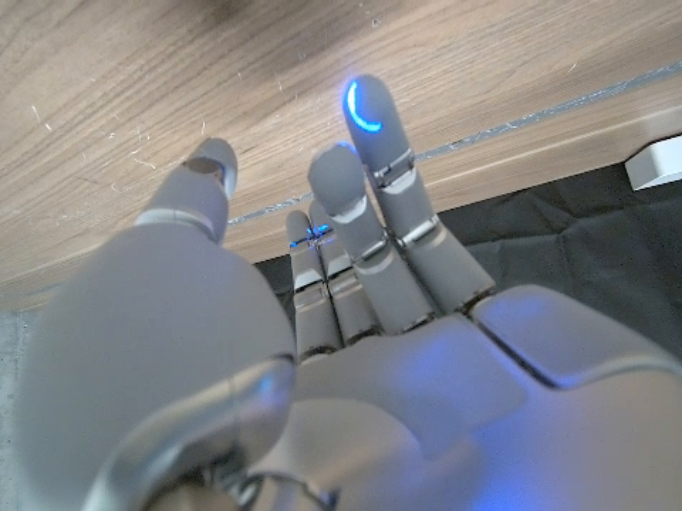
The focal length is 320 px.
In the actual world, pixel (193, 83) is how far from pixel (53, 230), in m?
Approx. 0.298 m.
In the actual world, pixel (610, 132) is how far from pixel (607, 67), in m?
Approx. 0.163 m.
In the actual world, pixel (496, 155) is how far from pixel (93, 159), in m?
Approx. 0.408 m.
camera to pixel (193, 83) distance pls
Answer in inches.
Approx. 7.5 in.
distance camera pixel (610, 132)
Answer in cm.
Approx. 39.1 cm.
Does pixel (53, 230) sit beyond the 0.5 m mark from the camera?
No.
